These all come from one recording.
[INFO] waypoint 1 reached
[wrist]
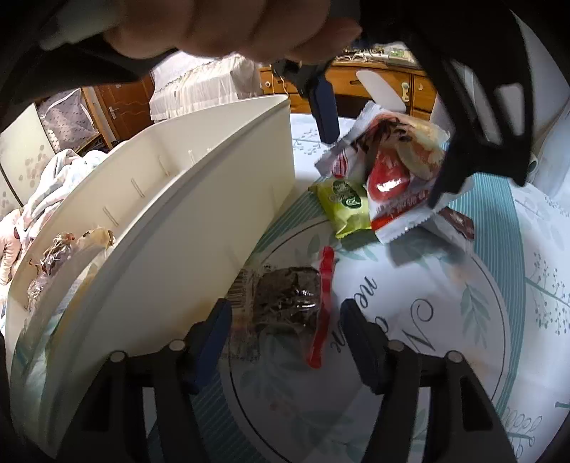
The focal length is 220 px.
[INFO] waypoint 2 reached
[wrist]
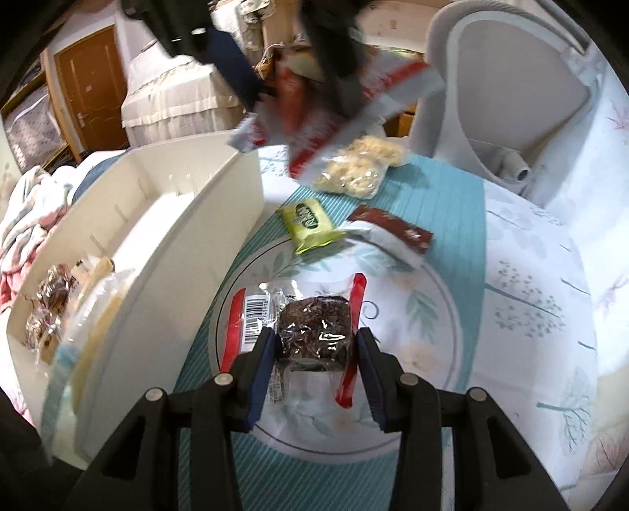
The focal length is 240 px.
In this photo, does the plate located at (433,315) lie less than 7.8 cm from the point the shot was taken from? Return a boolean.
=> False
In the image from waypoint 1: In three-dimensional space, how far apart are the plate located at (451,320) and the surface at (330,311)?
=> 8.4 cm
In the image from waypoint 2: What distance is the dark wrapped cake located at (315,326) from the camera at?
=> 11.7 cm
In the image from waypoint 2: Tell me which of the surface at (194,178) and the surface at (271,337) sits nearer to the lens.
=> The surface at (271,337)
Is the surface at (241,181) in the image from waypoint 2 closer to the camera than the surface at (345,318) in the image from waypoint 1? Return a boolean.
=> False
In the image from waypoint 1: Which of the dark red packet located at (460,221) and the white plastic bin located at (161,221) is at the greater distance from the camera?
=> The dark red packet
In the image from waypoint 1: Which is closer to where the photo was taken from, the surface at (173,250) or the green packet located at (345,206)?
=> The surface at (173,250)
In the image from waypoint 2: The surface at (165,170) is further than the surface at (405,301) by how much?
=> 7.8 cm
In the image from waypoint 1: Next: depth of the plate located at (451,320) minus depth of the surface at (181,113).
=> -133.4 cm
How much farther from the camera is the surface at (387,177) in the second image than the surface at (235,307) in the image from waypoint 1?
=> 15.3 cm
